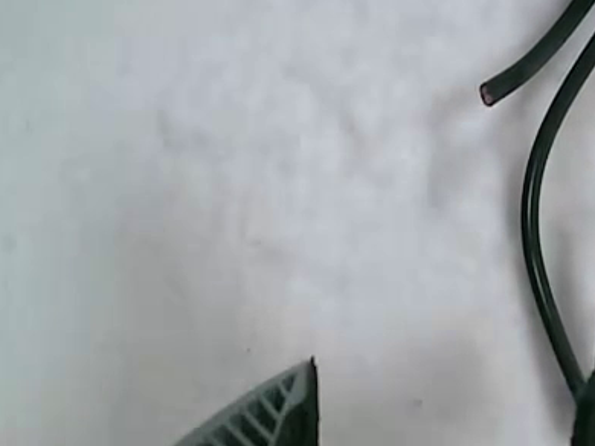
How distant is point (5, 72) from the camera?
21.6 centimetres

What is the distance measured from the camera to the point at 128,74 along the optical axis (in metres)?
0.200

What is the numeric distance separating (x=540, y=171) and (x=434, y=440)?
0.063 m

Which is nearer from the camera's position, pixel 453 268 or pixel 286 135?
pixel 453 268

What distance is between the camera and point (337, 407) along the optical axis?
6.12 inches

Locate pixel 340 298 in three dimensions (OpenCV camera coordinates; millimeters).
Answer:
(10, 18, 161)

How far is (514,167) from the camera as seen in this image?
0.508ft

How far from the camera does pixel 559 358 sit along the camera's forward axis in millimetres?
140

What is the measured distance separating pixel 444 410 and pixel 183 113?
10.3 cm

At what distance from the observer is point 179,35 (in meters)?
0.197

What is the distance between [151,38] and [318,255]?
8.2cm

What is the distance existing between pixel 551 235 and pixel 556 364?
2.8cm

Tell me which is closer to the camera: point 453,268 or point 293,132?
point 453,268

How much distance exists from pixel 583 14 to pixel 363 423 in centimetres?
10.3

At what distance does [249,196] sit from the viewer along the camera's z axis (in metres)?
0.177

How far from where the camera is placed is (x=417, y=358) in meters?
0.152

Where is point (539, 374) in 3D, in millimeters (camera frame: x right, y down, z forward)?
(51, 32, 143)

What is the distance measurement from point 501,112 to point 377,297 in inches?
2.03

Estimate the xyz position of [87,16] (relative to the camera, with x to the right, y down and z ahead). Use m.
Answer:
(-0.061, -0.060, 0.210)

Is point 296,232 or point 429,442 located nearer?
point 429,442

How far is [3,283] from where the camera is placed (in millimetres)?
196
